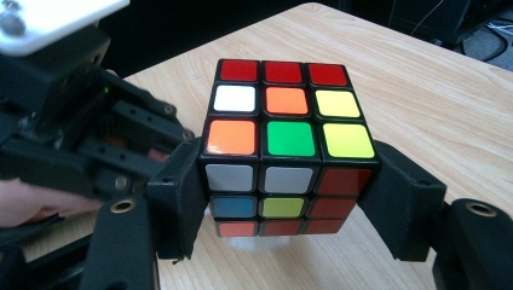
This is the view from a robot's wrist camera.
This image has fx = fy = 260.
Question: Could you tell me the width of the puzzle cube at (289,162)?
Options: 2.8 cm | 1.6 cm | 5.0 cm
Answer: 5.0 cm

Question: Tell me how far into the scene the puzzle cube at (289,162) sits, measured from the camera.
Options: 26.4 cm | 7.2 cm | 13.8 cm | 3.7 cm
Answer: 7.2 cm

